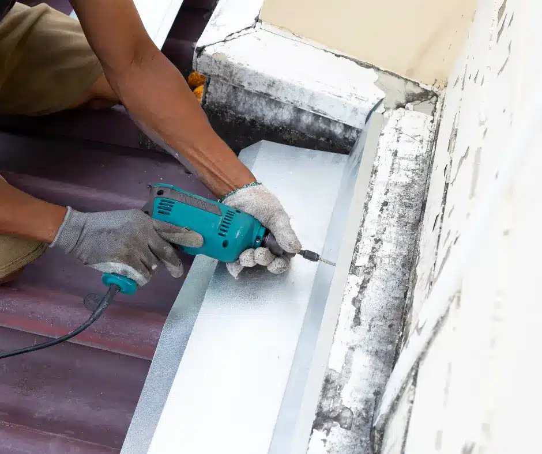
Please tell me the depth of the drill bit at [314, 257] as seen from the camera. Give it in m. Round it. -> 0.95m from the camera.
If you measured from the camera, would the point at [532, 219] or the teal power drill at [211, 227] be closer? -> The point at [532, 219].
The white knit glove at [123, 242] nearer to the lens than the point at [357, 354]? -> No.
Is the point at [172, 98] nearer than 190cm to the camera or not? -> Yes.
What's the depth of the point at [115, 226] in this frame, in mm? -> Roughly 1000mm.
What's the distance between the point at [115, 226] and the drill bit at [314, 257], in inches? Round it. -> Straight line: 11in.
